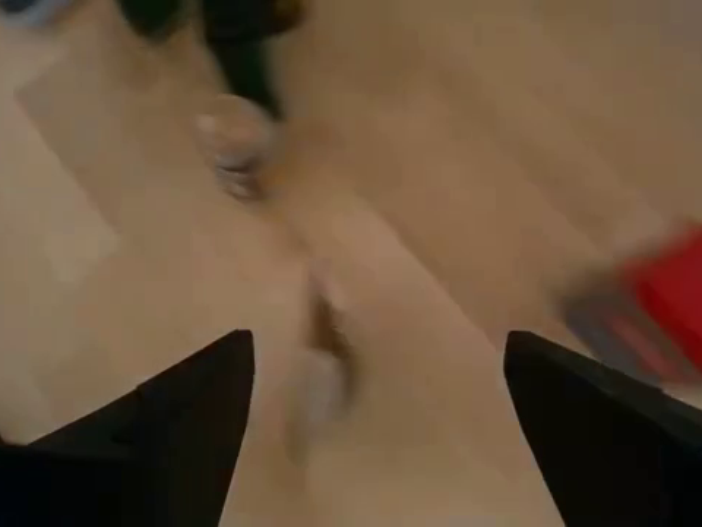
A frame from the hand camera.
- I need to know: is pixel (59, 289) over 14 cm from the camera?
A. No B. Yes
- B
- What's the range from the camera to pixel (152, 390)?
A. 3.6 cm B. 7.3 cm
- B
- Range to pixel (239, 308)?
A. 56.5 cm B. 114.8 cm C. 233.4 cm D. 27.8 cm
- D
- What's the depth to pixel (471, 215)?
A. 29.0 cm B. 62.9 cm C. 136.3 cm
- A
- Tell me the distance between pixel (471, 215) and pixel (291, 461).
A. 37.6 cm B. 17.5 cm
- B
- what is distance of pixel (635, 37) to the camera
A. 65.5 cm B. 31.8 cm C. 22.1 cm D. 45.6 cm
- B
